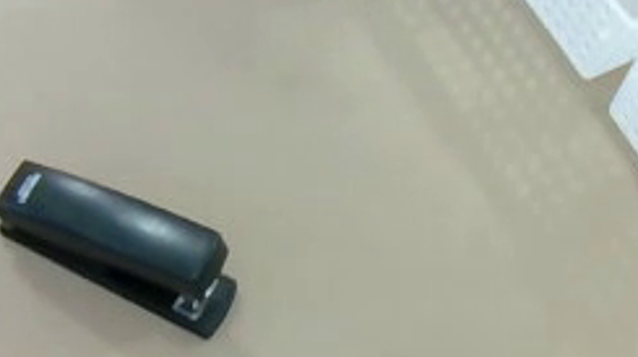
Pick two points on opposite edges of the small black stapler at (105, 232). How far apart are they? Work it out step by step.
Actual size ≈ 12.3 cm
Opposite edges: (5, 182), (233, 296)
Apparent size = √((233 - 5)² + (296 - 182)²) = 255 px
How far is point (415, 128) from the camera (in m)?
0.518
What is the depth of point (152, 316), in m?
0.454
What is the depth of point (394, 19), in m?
0.542
